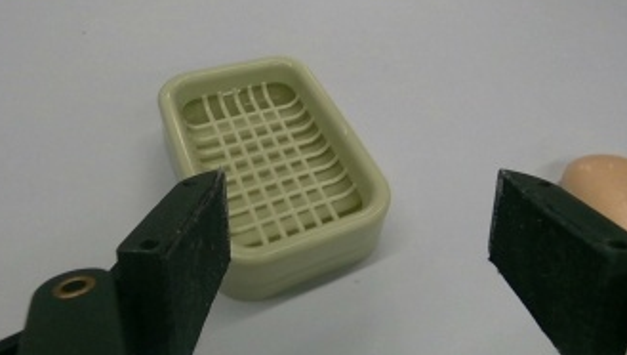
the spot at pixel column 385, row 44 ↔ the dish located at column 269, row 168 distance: 16.5cm
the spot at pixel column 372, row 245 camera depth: 19.1cm
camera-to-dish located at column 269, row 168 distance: 20.7cm
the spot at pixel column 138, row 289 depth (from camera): 6.8cm
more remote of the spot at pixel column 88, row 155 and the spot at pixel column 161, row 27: the spot at pixel column 161, row 27
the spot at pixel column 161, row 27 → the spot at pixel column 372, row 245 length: 22.7cm
